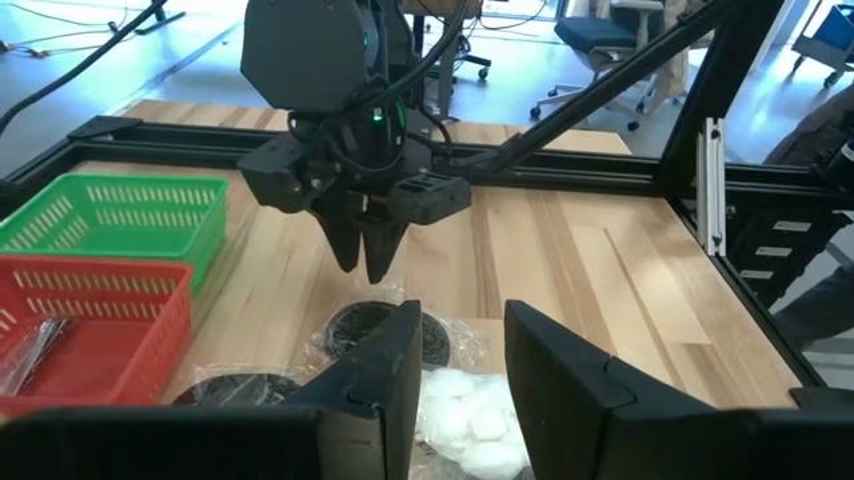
I need the approach-axis distance from the fingertips to the green basket located at (143, 218). -> Approximately 11.9 inches.
Sideways move to line up with the green basket located at (143, 218), please. -> Left: 11.4 inches.
